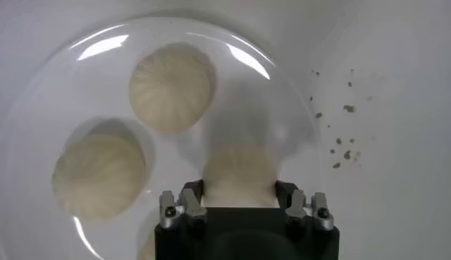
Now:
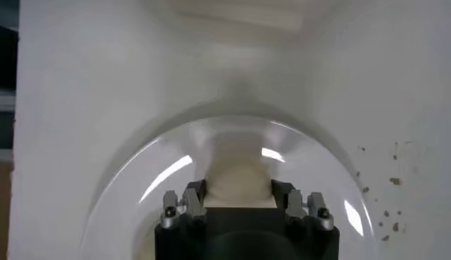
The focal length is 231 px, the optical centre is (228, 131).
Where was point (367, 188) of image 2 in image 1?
[320, 114]
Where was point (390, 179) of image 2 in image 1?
[344, 107]
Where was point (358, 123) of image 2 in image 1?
[313, 47]
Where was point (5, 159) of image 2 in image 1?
out of view
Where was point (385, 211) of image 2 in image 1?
[338, 138]
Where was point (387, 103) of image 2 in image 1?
[343, 28]
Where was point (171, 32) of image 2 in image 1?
out of view
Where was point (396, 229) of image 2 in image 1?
[348, 157]
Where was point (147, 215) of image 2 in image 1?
[82, 127]
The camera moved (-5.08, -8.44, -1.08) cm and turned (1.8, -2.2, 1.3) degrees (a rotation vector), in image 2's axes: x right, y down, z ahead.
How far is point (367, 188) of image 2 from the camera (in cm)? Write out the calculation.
Same point in image 1: (320, 114)
Lens distortion: small
Corrected for the turn = (320, 114) rotated by (-1.8, 2.2, -1.3) degrees = (330, 119)
Disparity in y = 119 − 188 = -69 px
Pixels from centre = 119 − 131 = -12 px
Depth = (focal length × move down − pixels from centre × move ahead) ÷ disparity = (231 × (-8.44) − (-12) × (-1.08)) ÷ (-69) = (-1949.64 − 12.96) ÷ (-69) = -1962.6 ÷ (-69) = 28.4 cm
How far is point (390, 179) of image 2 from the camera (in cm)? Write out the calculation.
Same point in image 1: (344, 107)
Lens distortion: small
Corrected for the turn = (344, 107) rotated by (-1.8, 2.2, -1.3) degrees = (354, 111)
Disparity in y = 111 − 179 = -68 px
Pixels from centre = 111 − 131 = -20 px
Depth = (focal length × move down − pixels from centre × move ahead) ÷ disparity = (231 × (-8.44) − (-20) × (-1.08)) ÷ (-68) = (-1949.64 − 21.6) ÷ (-68) = -1971.24 ÷ (-68) = 29.0 cm
